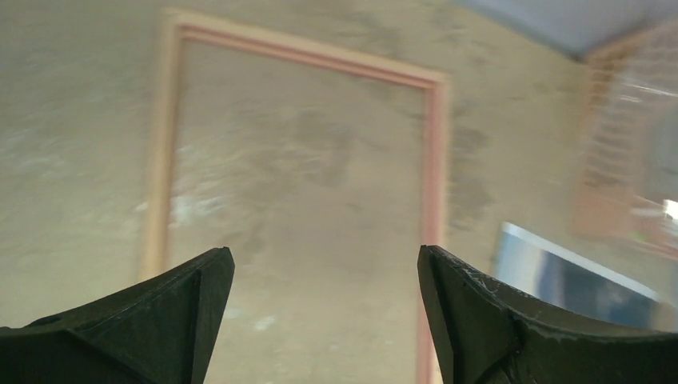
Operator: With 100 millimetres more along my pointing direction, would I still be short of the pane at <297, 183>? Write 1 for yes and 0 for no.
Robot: 1
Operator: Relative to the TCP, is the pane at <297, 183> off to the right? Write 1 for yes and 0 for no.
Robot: 0
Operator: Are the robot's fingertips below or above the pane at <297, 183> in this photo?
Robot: below
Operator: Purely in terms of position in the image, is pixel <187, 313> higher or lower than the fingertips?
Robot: lower
